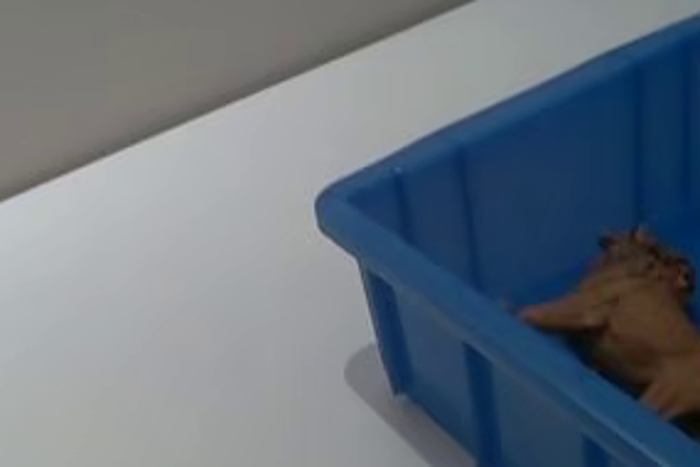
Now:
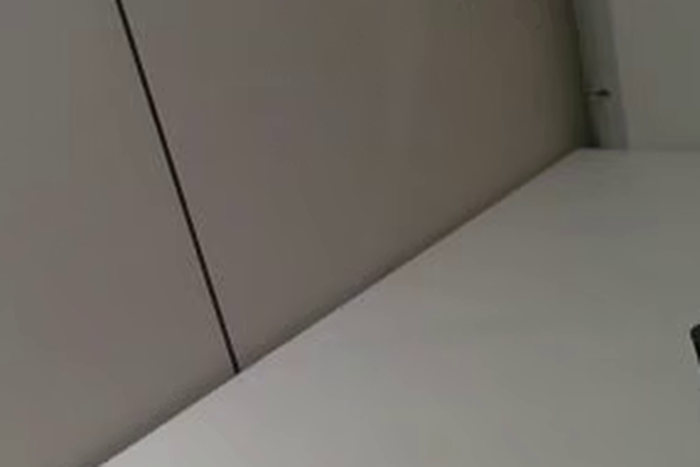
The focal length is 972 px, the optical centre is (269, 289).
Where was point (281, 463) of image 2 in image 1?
[646, 14]
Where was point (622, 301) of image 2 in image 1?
out of view
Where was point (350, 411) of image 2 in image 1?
out of view
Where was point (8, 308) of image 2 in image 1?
out of view
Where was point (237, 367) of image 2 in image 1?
out of view
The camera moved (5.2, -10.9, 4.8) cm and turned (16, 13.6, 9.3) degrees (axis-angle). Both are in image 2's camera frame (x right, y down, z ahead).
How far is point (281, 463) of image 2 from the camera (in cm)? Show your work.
Same point in image 1: (646, 14)
Lens distortion: small
Corrected for the turn = (646, 14) rotated by (-16, -13.6, -9.3) degrees = (365, 266)
Parallax in y = 266 - 463 = -197 px
Pixels from centre = 266 - 289 = -23 px
Depth = (focal length · move down - pixels from centre · move ahead) / parallax = (972 · (-10.9) - (-23) · 4.8) / (-197) = (-10594.8 - (-110.4)) / (-197) = -10484.4 / (-197) = 53.2 cm
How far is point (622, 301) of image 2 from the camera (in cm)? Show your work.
Same point in image 1: out of view, so can't triangulate
Depth by eye ≈ 59.2 cm
